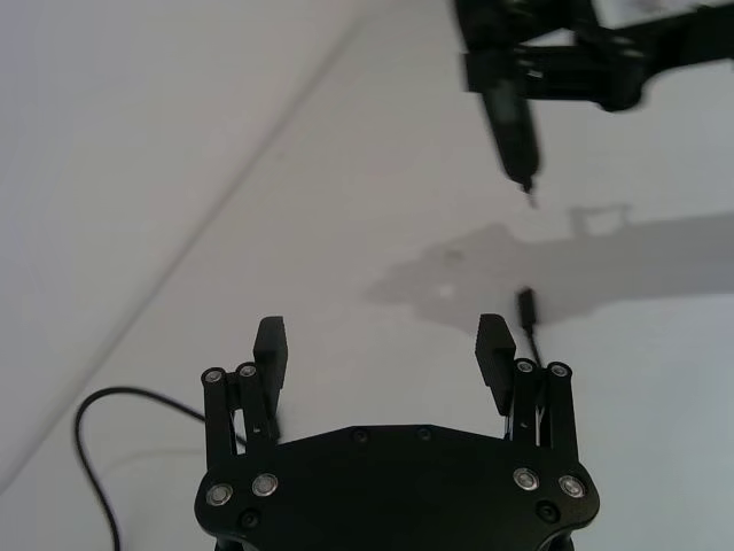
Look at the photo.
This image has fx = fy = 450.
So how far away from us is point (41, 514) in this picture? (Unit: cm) I'd say 30.9 cm.
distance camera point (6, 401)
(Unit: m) 0.352 m, roughly.
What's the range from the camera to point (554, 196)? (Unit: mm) I'd estimate 399 mm.
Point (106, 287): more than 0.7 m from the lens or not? no
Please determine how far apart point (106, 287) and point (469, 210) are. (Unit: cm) I get 33.2 cm.
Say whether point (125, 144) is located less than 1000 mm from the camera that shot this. yes
